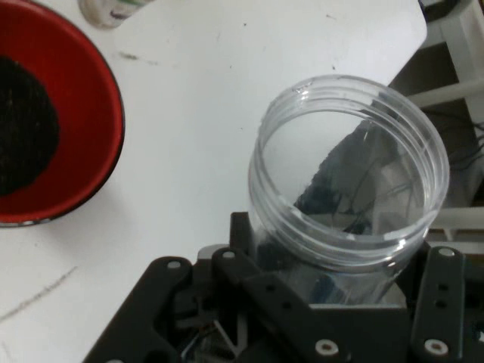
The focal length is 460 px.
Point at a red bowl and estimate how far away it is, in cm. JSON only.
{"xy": [91, 121], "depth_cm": 35.8}
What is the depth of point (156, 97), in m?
0.443
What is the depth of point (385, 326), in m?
0.110
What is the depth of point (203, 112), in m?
0.477
